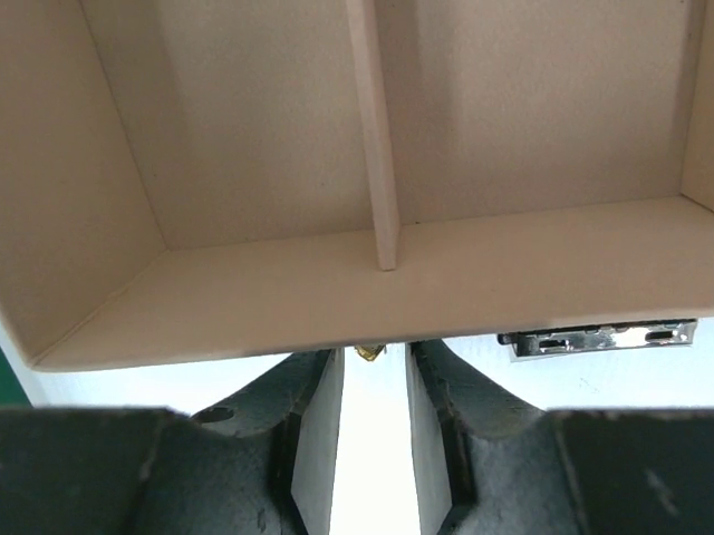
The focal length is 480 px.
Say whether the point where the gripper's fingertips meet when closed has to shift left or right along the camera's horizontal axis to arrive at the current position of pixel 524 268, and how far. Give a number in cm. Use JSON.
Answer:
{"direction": "right", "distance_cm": 3.1}

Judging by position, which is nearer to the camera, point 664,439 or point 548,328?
point 664,439

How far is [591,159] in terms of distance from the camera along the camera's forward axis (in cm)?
12.5

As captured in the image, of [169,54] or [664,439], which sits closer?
[664,439]

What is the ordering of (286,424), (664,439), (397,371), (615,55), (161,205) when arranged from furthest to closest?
(397,371), (161,205), (615,55), (286,424), (664,439)

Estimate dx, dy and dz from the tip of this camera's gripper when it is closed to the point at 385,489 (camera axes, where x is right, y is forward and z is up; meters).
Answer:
(0.006, 0.040, -0.071)

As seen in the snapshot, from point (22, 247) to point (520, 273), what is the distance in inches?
3.91

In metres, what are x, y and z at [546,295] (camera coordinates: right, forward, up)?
(0.036, 0.089, -0.005)

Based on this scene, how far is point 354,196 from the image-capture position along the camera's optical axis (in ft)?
0.446

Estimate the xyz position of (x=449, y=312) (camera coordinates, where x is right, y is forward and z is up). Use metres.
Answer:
(0.017, 0.089, -0.008)

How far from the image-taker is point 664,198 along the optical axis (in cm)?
12.5

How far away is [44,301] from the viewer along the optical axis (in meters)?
0.100

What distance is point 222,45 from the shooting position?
0.402ft

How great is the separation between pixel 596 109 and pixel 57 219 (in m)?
0.129

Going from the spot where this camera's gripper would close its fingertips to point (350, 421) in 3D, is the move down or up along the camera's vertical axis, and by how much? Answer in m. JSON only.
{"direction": "down", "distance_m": 0.039}

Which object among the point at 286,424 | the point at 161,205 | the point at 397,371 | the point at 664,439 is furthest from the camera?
the point at 397,371

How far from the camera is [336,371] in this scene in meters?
0.116

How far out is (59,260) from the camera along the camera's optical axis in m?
0.105

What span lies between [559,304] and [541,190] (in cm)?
5.3

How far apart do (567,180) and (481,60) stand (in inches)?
1.54

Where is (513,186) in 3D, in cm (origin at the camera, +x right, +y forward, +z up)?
(4.3, 12.9, 2.2)

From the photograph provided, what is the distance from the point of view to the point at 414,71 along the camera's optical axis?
119 mm

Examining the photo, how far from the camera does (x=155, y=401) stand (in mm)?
181

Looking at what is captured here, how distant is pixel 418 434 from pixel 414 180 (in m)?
0.067

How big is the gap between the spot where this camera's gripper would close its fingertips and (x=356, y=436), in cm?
5.5

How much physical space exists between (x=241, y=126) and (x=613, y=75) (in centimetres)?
9.6

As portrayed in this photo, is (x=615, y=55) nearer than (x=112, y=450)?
No
